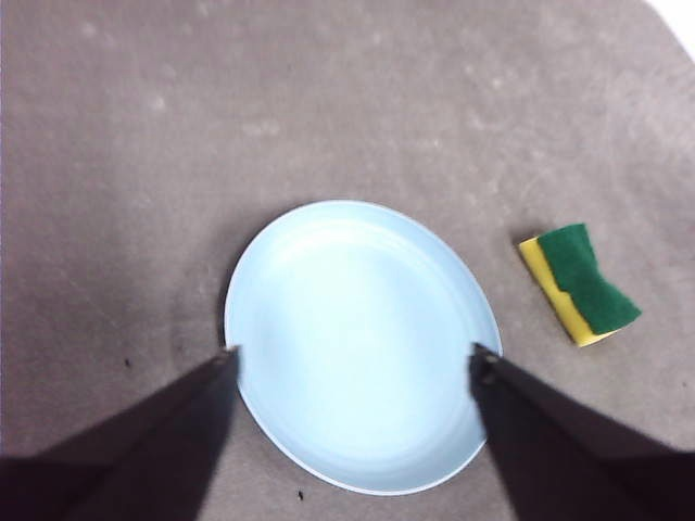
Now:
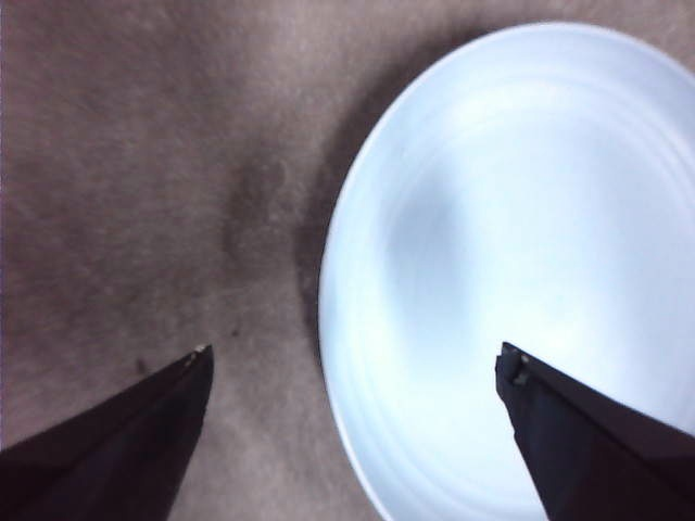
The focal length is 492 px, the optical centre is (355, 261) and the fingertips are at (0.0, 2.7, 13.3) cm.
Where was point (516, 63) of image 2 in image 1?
[328, 218]
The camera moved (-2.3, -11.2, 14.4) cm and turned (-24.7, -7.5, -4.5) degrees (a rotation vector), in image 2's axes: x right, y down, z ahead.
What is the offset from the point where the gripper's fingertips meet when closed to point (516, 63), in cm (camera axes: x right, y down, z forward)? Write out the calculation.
Match in image 1: (328, 218)
Lens distortion: small
Corrected for the turn = (328, 218) rotated by (24.7, 7.5, 4.5) degrees = (408, -20)
Shift in x = 408 - 516 = -108 px
Pixels from centre = 408 - 355 = 53 px
Depth = (focal length · move right - pixels from centre · move ahead) / shift = (492 · (-2.3) - 53 · 14.4) / (-108) = (-1131.6 - 763.2) / (-108) = -1894.8 / (-108) = 17.5 cm
Right of the camera = (x - centre x) · depth / focal length = (516 - 355) · 17.5 / 492 = 5.7 cm
Down from the camera = (y - centre y) · depth / focal length = (63 - 261) · 17.5 / 492 = -7.0 cm
From the fingertips = (right, down, depth) - fingertips = (5.7, -7.0, 17.5) - (0.0, 2.7, 13.3) = (5.7, -9.7, 4.2) cm
Would the fingertips close on that exact spot? no
